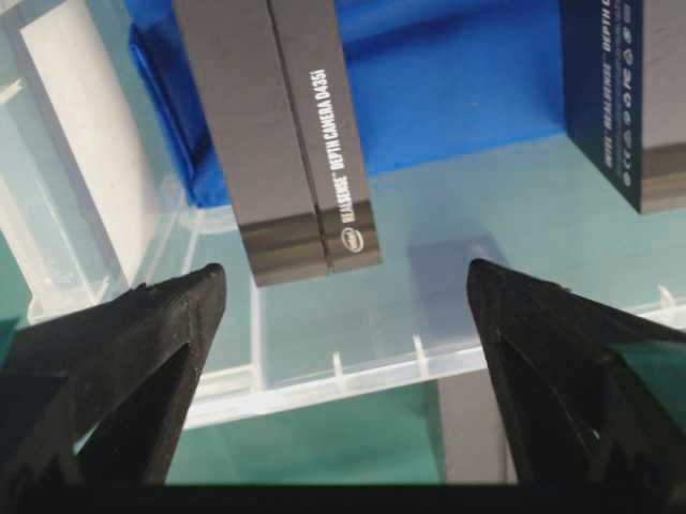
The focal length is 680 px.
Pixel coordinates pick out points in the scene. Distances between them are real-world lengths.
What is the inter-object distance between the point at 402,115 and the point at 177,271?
0.440 feet

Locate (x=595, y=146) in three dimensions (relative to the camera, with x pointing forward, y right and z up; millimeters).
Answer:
(309, 119, 48)

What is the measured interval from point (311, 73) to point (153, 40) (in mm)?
102

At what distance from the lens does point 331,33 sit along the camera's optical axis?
231 millimetres

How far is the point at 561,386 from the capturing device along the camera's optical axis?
100mm

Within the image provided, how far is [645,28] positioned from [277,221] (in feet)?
0.490

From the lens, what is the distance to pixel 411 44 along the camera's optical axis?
0.325 m

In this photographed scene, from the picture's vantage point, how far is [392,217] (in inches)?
13.04

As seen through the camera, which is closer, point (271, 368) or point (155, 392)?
point (155, 392)

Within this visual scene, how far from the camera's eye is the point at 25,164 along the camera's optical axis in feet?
0.653

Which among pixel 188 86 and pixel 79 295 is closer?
pixel 79 295

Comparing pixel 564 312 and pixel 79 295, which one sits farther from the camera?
pixel 79 295

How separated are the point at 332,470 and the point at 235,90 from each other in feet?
1.122

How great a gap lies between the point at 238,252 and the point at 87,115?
0.368ft

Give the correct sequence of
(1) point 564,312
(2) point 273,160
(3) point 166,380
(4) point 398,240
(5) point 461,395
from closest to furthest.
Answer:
(1) point 564,312 < (3) point 166,380 < (2) point 273,160 < (4) point 398,240 < (5) point 461,395

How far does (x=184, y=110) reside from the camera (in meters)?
0.325

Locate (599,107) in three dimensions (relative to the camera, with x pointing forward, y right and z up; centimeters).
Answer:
(29.4, 11.6, 6.2)

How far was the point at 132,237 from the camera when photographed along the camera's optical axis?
0.856 ft

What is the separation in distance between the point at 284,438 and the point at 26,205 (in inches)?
12.53

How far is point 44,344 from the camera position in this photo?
0.106 meters

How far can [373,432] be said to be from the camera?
484 millimetres

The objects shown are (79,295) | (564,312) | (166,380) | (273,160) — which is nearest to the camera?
(564,312)

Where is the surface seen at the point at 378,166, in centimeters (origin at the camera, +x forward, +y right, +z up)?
(35.5, 2.4, 4.5)
